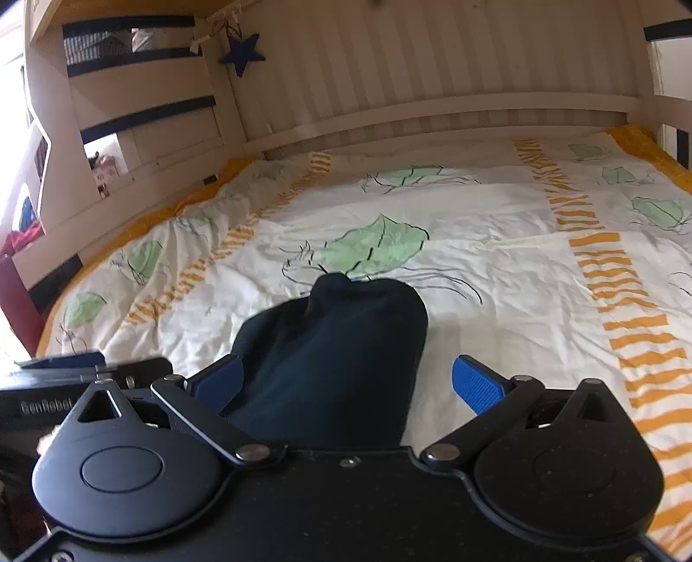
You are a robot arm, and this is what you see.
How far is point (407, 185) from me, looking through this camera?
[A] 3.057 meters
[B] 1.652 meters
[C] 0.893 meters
[C] 0.893 meters

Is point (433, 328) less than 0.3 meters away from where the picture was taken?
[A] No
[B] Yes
[A] No

